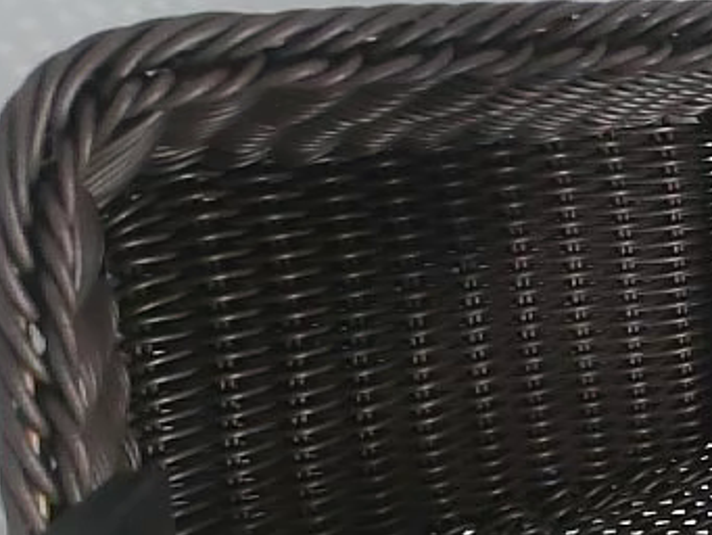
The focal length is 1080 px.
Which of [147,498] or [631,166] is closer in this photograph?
[147,498]

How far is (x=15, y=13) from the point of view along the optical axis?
27.2 centimetres

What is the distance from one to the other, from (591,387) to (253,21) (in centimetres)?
19.5

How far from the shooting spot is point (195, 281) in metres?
0.278

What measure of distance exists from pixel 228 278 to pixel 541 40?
0.374ft

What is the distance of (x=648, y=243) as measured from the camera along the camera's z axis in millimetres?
335

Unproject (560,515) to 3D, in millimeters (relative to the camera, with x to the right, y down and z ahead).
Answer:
(62, 75, 321)

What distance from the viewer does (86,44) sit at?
169mm

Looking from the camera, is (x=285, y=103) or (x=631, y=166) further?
(x=631, y=166)

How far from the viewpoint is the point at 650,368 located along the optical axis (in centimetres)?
34.0

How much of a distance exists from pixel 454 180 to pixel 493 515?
3.95 inches

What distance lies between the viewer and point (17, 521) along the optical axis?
6.79 inches

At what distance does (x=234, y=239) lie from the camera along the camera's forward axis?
280 mm

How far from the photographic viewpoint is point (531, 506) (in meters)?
0.322

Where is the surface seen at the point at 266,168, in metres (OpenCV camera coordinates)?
(-0.023, -0.025, 0.280)

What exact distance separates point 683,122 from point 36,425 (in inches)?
9.20

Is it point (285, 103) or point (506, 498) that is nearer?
point (285, 103)

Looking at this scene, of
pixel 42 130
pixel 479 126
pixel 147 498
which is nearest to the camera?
pixel 147 498

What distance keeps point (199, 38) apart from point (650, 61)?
0.095m

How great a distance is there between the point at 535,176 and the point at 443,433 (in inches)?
3.15

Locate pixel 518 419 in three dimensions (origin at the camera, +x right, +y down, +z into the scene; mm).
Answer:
(49, 46, 322)

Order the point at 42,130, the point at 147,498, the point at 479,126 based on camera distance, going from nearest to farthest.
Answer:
the point at 147,498 → the point at 42,130 → the point at 479,126

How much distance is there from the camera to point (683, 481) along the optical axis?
33.8cm
